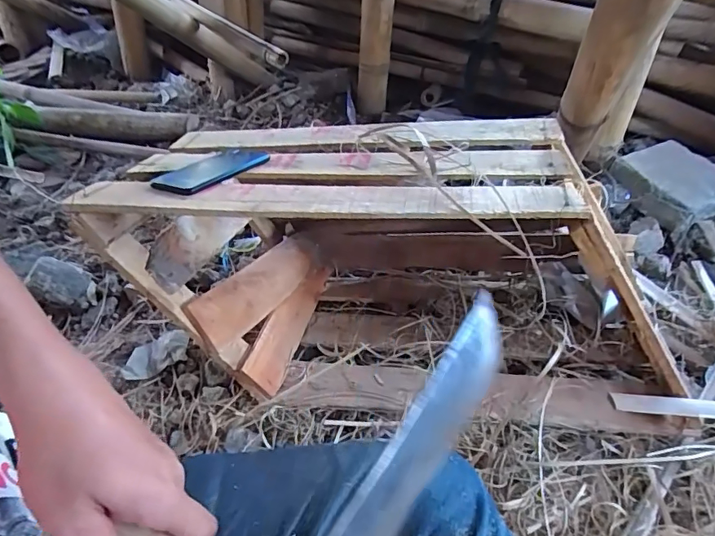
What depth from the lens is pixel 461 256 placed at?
0.895m

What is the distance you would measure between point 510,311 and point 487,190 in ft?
0.939

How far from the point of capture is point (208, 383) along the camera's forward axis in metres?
0.765

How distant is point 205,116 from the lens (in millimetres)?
1463

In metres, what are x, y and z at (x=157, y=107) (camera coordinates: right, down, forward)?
(-0.613, -0.491, 1.473)

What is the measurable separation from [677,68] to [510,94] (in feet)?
1.325

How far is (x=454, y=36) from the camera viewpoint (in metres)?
1.332

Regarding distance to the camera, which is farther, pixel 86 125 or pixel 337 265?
pixel 86 125

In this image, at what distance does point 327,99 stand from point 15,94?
3.015ft

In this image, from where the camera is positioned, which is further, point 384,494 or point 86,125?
point 86,125

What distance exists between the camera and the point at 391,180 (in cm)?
59.5

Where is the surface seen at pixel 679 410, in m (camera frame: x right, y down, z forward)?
(0.379, 0.167, 0.555)

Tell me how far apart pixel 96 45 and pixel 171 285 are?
5.285 ft

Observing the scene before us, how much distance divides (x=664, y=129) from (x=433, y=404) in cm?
130.4

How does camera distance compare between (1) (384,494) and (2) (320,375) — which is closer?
(1) (384,494)

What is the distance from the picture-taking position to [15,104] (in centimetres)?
139.0

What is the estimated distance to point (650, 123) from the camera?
1.254 meters

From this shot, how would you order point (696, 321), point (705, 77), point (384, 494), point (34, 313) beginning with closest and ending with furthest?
1. point (384, 494)
2. point (34, 313)
3. point (696, 321)
4. point (705, 77)

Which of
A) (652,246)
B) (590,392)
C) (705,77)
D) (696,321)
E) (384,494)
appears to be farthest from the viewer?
(705,77)

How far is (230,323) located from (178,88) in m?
1.231

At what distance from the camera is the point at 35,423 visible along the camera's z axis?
0.254 m

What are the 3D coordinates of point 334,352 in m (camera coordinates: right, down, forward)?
(-0.037, 0.138, 0.778)

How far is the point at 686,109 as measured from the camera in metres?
1.212
